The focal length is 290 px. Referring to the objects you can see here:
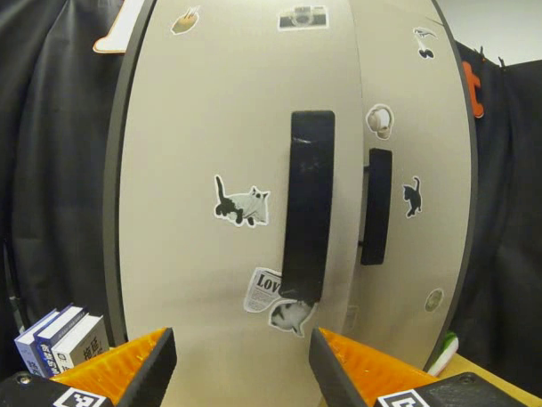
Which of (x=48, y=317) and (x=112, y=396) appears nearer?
(x=112, y=396)

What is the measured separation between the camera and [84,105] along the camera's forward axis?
1.899ft

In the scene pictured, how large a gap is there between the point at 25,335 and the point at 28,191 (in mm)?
413

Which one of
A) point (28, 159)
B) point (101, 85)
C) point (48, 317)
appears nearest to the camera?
point (48, 317)

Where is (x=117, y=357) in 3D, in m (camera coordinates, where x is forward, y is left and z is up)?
(0.091, 0.063, -0.074)

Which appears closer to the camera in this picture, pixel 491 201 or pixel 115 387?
pixel 115 387

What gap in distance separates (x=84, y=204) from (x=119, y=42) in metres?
0.497

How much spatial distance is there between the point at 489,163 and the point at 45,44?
1.479 meters

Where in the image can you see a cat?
(242, 205)

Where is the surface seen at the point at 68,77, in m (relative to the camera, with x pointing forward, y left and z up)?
(0.556, 0.537, 0.399)

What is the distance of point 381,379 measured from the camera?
3.27 inches

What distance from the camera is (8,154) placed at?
0.456 m

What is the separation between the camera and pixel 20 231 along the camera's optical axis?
49.8 centimetres

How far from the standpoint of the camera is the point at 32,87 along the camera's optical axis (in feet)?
1.610

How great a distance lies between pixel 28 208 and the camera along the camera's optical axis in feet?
1.686

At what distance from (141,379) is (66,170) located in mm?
698

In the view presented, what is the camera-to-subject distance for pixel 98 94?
585 mm

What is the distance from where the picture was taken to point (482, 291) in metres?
0.862
